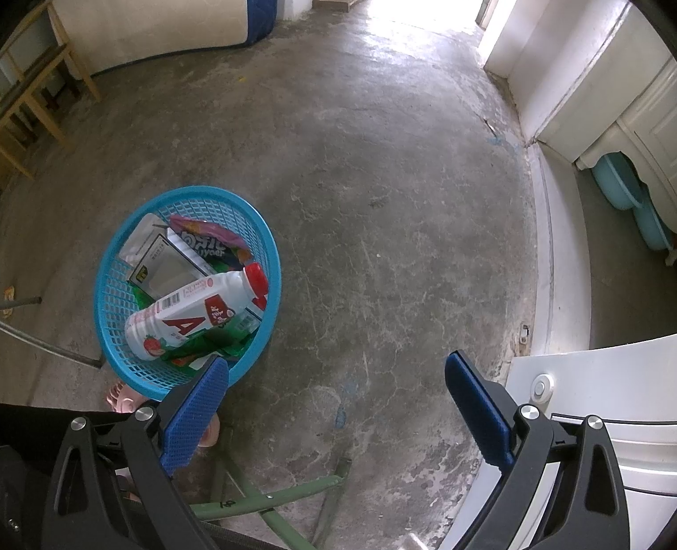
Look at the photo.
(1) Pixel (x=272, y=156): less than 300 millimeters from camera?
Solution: no
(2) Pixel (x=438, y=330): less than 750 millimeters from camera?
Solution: yes
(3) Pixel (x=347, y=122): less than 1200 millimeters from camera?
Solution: yes
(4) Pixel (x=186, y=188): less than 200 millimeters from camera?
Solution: no
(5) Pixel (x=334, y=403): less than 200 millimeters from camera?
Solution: no
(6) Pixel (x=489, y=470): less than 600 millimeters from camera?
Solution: yes
